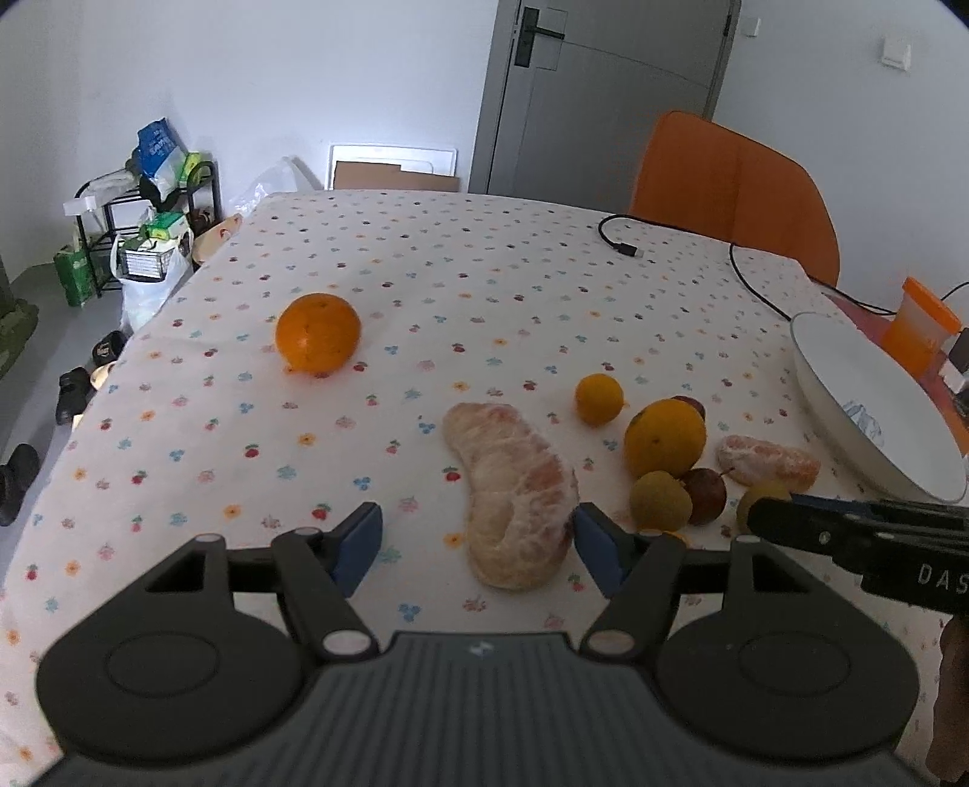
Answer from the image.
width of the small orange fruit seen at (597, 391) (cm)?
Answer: 2.4 cm
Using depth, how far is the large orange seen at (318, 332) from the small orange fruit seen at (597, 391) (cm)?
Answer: 13.6 cm
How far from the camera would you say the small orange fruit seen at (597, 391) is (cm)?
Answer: 21.3 cm
